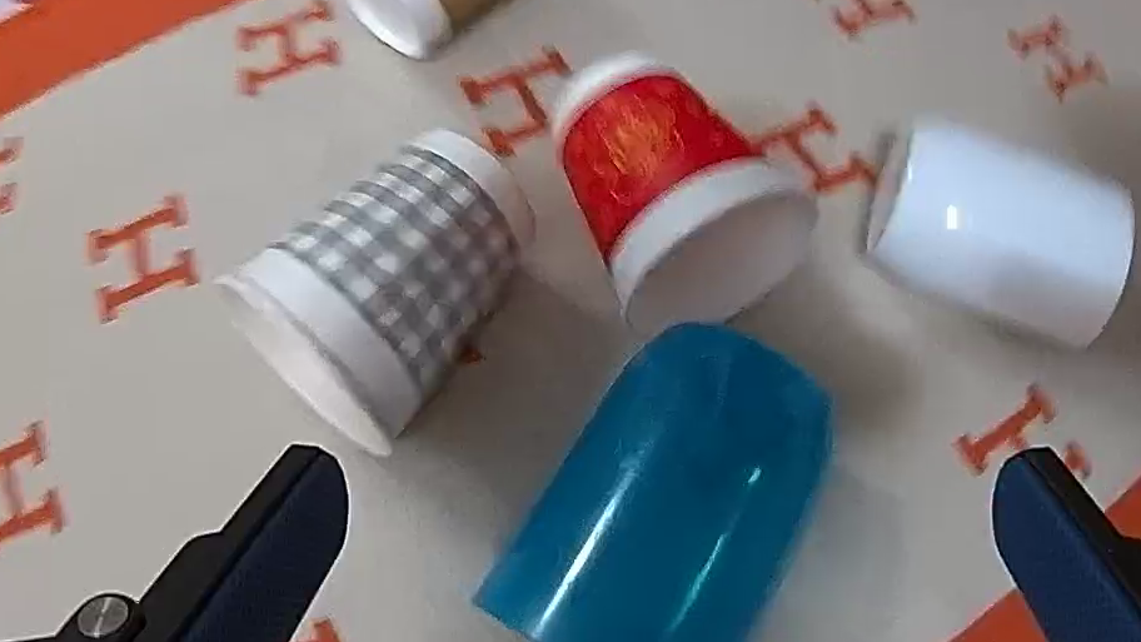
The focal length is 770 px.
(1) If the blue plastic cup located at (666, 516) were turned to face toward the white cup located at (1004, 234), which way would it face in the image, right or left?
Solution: right
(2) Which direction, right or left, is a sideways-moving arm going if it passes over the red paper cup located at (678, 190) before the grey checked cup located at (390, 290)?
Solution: left
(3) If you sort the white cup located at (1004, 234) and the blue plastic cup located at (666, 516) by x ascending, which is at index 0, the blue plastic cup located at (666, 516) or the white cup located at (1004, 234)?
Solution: the blue plastic cup
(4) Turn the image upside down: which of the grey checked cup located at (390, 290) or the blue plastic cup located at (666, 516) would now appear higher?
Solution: the blue plastic cup
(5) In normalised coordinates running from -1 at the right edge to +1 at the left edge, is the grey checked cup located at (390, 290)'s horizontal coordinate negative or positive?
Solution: positive
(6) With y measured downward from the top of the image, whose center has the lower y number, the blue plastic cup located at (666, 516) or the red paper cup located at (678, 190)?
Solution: the red paper cup
